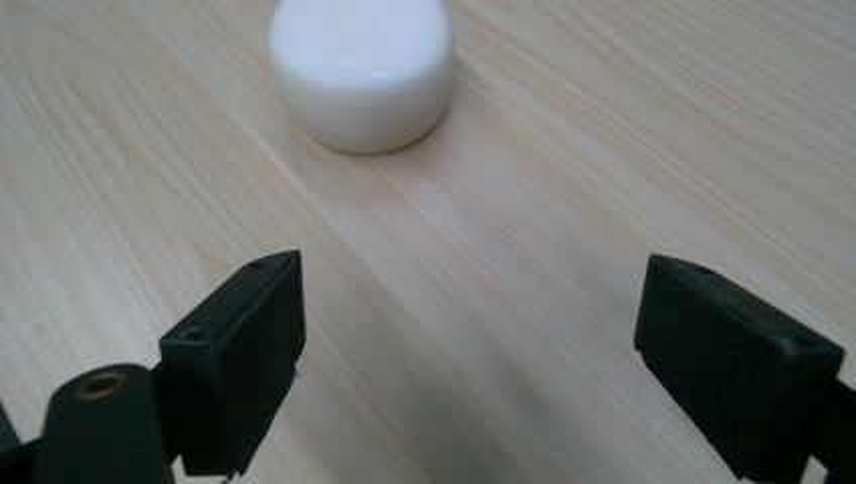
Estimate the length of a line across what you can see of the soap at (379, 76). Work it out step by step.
Real size ≈ 5.9 cm
Edges: (277, 76), (453, 76)
Size in the image = 453 - 277 = 176 px
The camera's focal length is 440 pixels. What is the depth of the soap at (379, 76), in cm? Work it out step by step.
Distance from the camera = focal length * real size / size in the image = 440 * 5.9 / 176 = 14.8 cm
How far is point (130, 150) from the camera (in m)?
0.163
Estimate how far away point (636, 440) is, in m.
0.130
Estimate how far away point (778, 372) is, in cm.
6.2
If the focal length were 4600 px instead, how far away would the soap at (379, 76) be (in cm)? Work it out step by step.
Distance from the camera = focal length * real size / size in the image = 4600 * 5.9 / 176 = 154.2 cm
